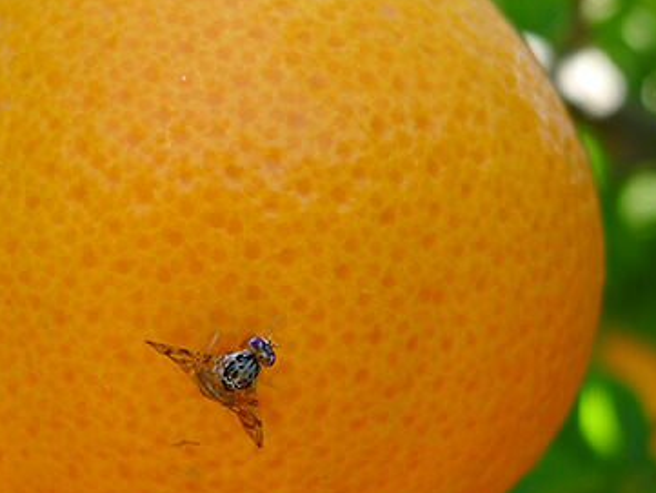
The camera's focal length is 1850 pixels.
**Report the depth value at the ripe orange at (200, 228). Use centimetres.**
15.2 cm.

**Measure longest side of the fruit fly. Use centimetres.**
1.0 cm.

**From the ripe orange at (200, 228), how far is the fruit fly at (228, 377), in centimetres?**
1.3 cm.

**From where this photo was taken, how far away is the fruit fly, in centimetres?**
14.6 cm.

